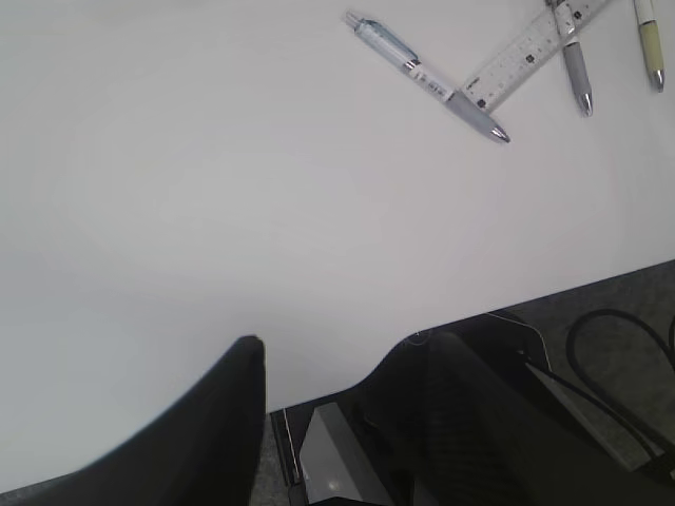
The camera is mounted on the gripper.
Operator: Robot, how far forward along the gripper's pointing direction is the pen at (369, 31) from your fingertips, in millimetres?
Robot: Approximately 296 mm.
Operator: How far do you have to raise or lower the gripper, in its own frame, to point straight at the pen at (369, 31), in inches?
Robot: 3.0 in up.
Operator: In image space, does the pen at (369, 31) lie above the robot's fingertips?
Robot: Yes.
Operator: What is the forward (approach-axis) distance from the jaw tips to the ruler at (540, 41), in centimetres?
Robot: Approximately 31.9 cm.
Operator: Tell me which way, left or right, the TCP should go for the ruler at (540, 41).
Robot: Right.
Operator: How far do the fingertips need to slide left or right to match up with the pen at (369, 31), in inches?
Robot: 0.7 in right.
